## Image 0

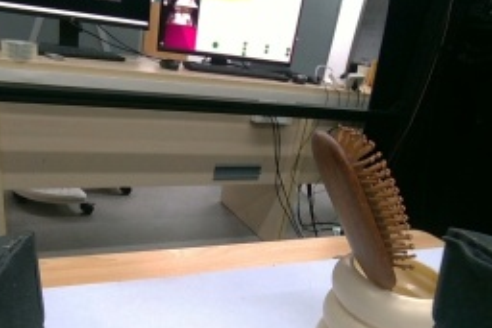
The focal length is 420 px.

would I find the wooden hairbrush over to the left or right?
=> right
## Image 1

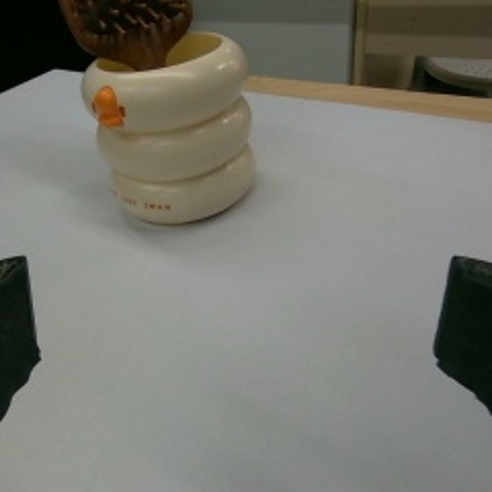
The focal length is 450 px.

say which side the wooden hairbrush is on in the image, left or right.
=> left
